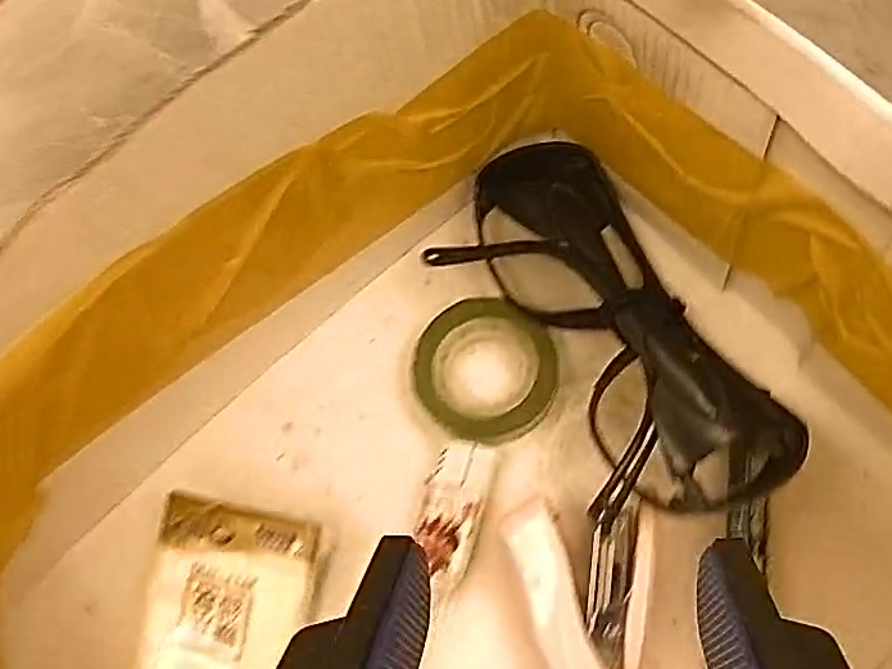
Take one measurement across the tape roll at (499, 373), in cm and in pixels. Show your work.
Physical span ≈ 4.7 cm
Opposite edges: (444, 428), (524, 316)
Apparent span = √((524 - 444)² + (428 - 316)²) = 138 px
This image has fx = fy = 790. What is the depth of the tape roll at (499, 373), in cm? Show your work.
Depth = focal length × physical span / apparent span = 790 × 4.7 / 138 = 26.9 cm
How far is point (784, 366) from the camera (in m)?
0.28
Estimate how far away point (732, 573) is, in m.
0.10
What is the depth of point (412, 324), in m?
0.26
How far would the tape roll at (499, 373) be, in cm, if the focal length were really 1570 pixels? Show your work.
Depth = focal length × physical span / apparent span = 1570 × 4.7 / 138 = 53.5 cm
